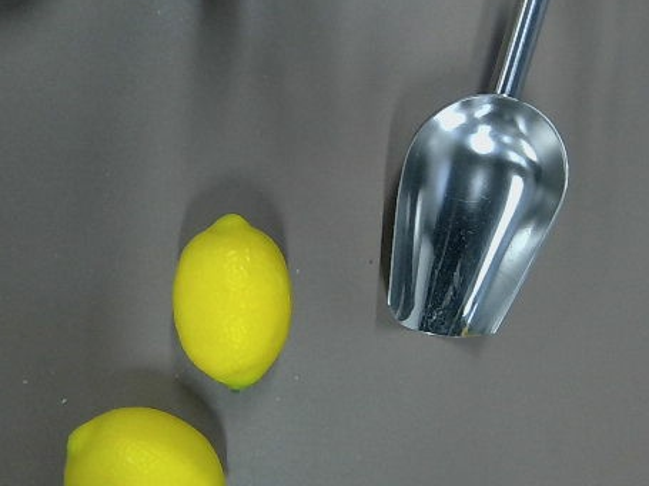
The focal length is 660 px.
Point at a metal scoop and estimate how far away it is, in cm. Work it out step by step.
Position in the image: (484, 178)
Opposite edges: (439, 114), (566, 167)
Apparent size = √((566 − 439)² + (167 − 114)²) = 138 px
Physical size ≈ 8.1 cm
Depth = focal length × physical size / apparent size = 660 × 8.1 / 138 = 38.7 cm
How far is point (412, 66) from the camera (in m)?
0.415
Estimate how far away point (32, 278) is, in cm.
37.8
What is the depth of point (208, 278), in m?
0.336
